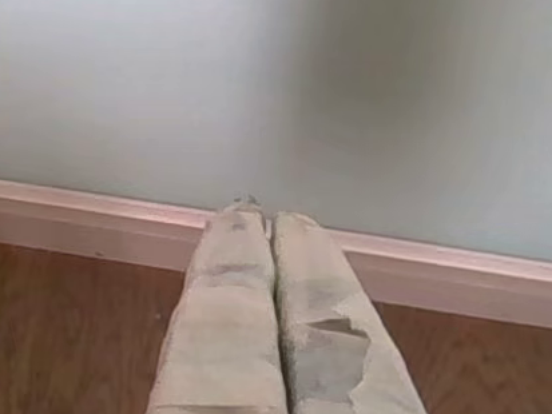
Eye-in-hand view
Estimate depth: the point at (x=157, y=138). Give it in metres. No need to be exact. I'd estimate 0.64 metres.
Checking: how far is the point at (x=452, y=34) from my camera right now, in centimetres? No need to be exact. Around 53 centimetres.
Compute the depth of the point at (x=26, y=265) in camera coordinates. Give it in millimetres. Estimated at 723 millimetres.
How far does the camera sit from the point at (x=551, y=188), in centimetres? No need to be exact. Around 67 centimetres.
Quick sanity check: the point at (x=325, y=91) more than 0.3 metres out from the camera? Yes
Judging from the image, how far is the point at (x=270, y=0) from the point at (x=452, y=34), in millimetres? Somewhere around 110 millimetres.
